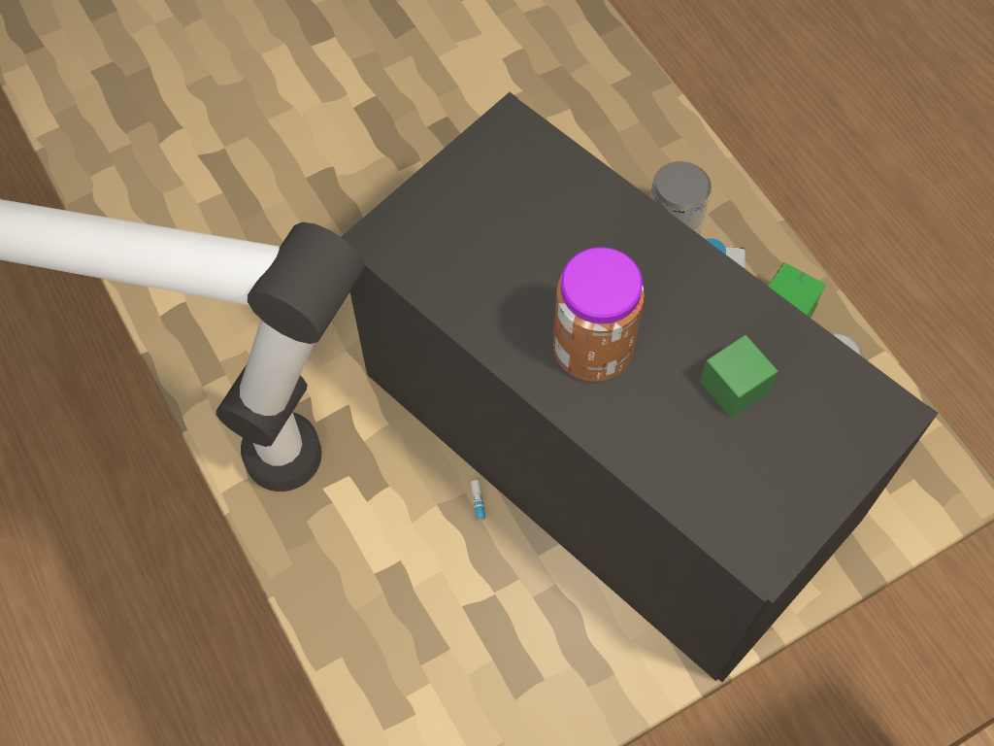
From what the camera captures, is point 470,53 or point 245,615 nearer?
point 470,53

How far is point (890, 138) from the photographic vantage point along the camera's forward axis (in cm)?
262.9

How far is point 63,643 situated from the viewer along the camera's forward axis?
2184mm

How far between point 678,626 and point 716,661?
0.166ft

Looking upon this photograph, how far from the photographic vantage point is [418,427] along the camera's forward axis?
1.49 meters

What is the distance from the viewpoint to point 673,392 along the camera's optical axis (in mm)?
1194

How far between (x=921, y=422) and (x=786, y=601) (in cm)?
23.4

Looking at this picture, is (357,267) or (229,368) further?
(229,368)

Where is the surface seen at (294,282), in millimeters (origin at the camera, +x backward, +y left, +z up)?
(-1005, 154, 69)

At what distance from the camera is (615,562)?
132.9 centimetres

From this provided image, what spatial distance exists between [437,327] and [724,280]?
274mm

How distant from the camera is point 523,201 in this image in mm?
1286

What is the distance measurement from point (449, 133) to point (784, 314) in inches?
23.64

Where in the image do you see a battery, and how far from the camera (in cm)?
(478, 500), 143.8 cm

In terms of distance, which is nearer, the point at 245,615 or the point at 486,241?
the point at 486,241

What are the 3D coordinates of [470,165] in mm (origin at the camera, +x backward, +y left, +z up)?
(-1305, 26, 204)

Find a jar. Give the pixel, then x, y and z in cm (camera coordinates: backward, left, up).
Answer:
[597,314], at (-109.1, -8.3, 4.8)

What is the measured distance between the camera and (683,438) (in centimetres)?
117.4

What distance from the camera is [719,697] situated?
7.023 ft
